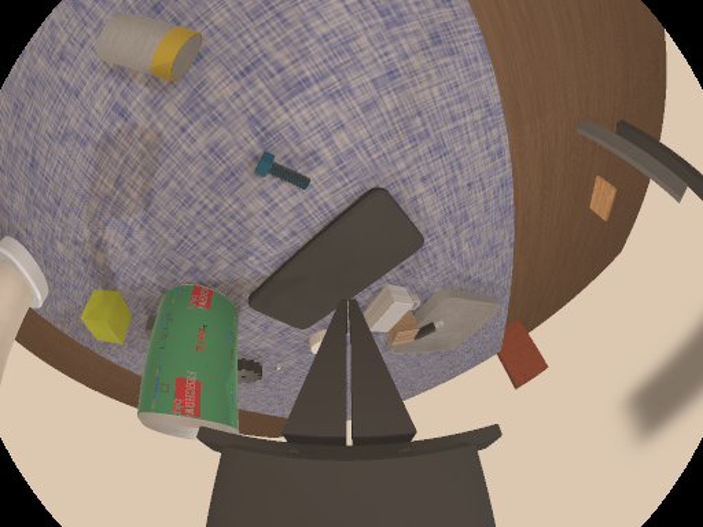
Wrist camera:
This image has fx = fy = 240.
Let me know the depth of the tray at <453, 317>.
(a) 6.2 inches
(b) 22.7 inches
(c) 11.9 inches
Answer: c
Which sits further from the lens, the block at <387, 308> or the bolt at <280, 172>?
(a) the block
(b) the bolt
Answer: a
Does the camera see the can at <191, 364> from a shorter distance than the gear at <249, 371>?
(a) No
(b) Yes
Answer: b
the camera and the phone at <339, 261> less than 2.9 inches apart?
(a) No
(b) Yes
Answer: a
What's the depth of the spot at <287, 339> in this frame?
(a) 24.2 inches
(b) 6.2 inches
(c) 9.7 inches
(d) 15.4 inches
Answer: c
Depth reading at the USB stick at <429, 328>?
(a) 2.9 inches
(b) 1.4 inches
(c) 5.7 inches
(d) 11.3 inches
Answer: d
How far are the phone at <339, 261> and the block at <387, 308> from each other?
(a) 2.6 inches
(b) 1.4 inches
(c) 0.7 inches
Answer: a
